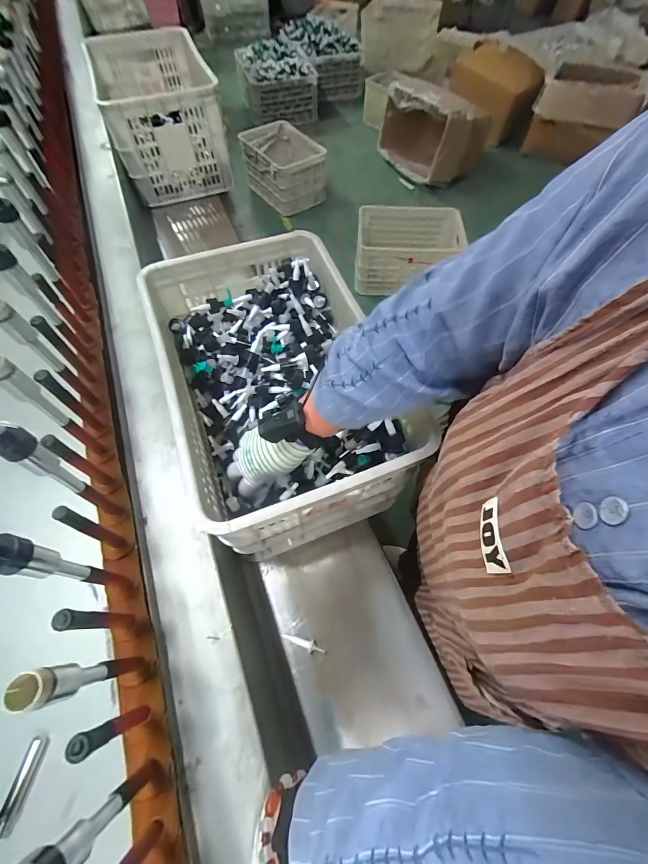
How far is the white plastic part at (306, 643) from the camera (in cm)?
61.7
